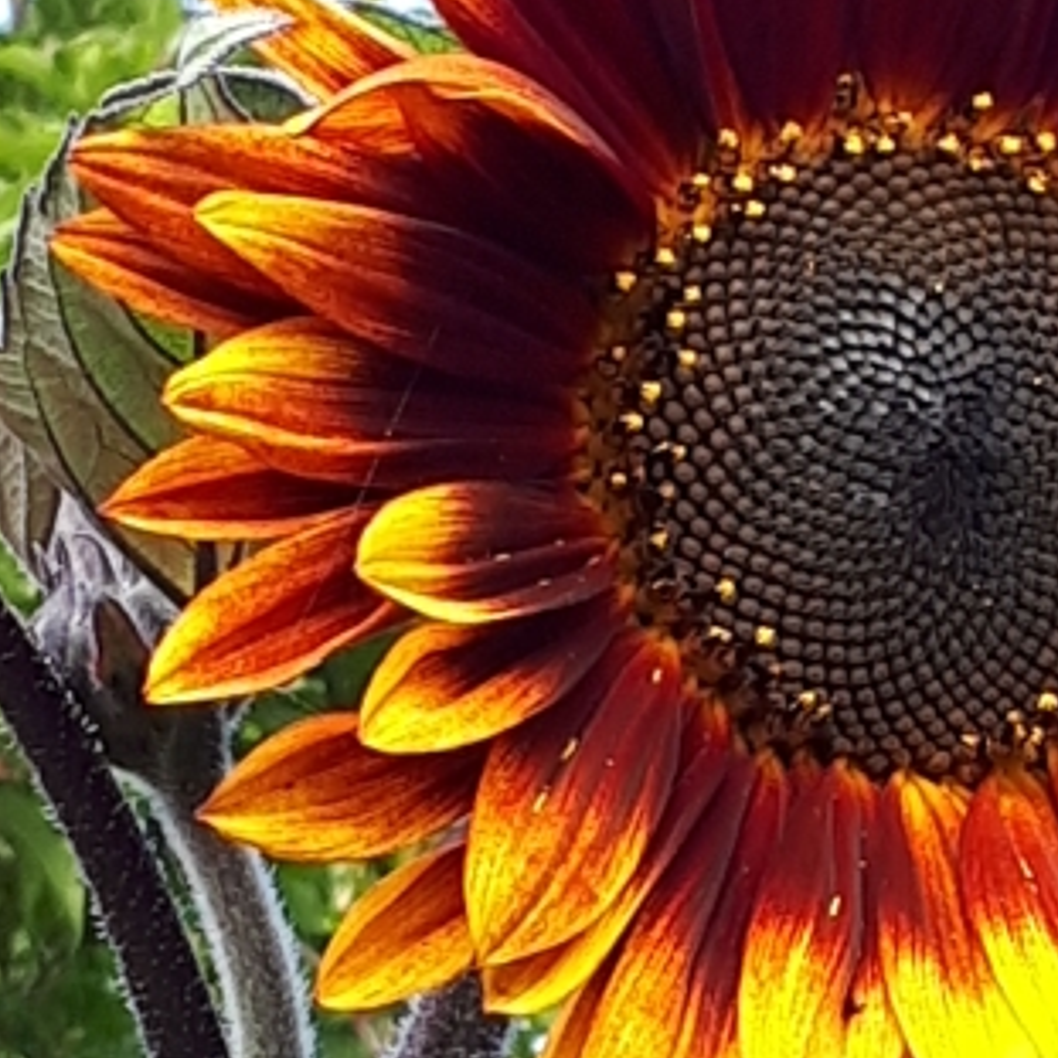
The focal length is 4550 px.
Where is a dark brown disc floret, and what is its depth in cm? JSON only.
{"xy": [916, 450], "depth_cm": 38.6}
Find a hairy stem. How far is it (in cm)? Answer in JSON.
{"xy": [246, 967], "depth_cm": 42.2}
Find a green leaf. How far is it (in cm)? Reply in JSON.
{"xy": [56, 352], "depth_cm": 39.6}
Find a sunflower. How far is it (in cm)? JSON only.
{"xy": [957, 423], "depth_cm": 38.6}
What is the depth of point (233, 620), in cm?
35.2
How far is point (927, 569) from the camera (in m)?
0.388
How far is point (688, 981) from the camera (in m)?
0.354
